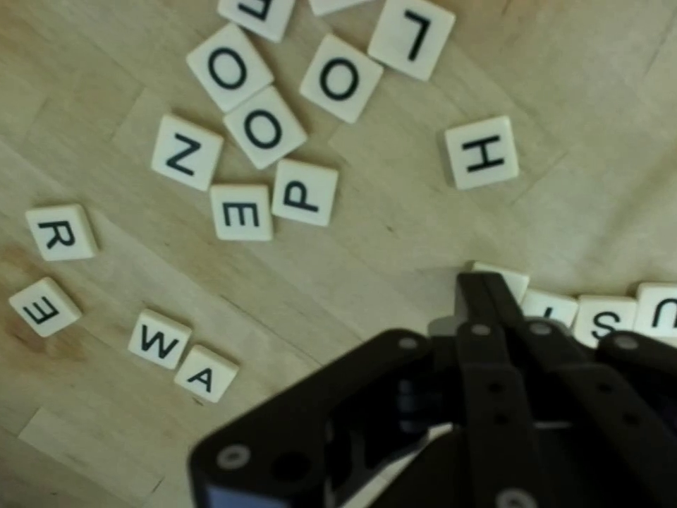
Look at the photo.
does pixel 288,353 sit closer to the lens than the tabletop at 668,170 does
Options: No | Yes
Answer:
No
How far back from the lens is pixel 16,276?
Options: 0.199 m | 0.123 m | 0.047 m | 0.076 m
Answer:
0.199 m
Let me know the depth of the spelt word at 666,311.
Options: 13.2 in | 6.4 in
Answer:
6.4 in
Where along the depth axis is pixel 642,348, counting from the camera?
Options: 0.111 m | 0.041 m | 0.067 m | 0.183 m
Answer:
0.111 m
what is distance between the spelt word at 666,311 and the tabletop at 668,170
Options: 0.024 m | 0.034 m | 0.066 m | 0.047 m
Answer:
0.047 m
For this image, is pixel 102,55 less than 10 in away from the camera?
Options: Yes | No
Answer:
Yes
